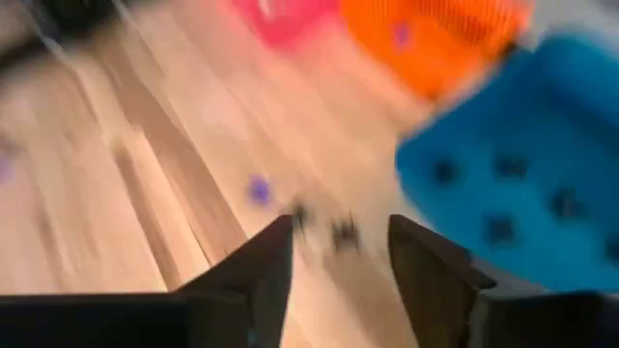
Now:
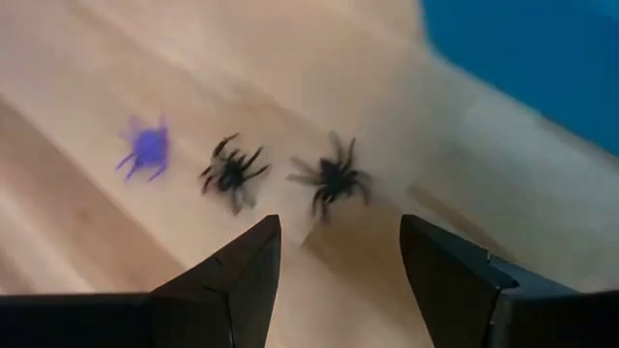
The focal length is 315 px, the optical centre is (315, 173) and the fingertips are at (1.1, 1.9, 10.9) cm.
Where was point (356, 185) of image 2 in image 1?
[353, 240]
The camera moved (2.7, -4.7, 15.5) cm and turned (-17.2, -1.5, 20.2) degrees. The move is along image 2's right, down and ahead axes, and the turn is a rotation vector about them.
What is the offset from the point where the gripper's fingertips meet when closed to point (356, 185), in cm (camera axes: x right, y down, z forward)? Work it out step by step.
In image 1: (353, 240)
Lens distortion: small
Without the rotation = (353, 240) rotated by (17.2, 1.5, -20.2) degrees = (365, 128)
Shift in y = 128 - 185 = -57 px
Pixels from centre = 128 - 173 = -45 px
Depth = (focal length · move down - pixels from centre · move ahead) / shift = (315 · (-4.7) - (-45) · 15.5) / (-57) = (-1480.5 - (-697.5)) / (-57) = -783 / (-57) = 13.7 cm
Right of the camera = (x - centre x) · depth / focal length = (356 - 315) · 13.7 / 315 = 1.8 cm
Down from the camera = (y - centre y) · depth / focal length = (185 - 173) · 13.7 / 315 = 0.5 cm
Offset = (right, down, depth) - fingertips = (1.8, 0.5, 13.7) - (1.1, 1.9, 10.9) = (0.7, -1.4, 2.8) cm
Would closing now pinch that exact spot? no
